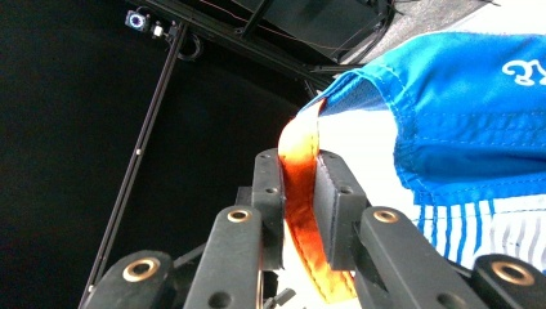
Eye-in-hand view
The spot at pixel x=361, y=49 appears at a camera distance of 6.5 ft.
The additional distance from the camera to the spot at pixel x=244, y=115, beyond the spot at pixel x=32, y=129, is 1.6 ft.
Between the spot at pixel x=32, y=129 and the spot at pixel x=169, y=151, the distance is 1.7 ft.
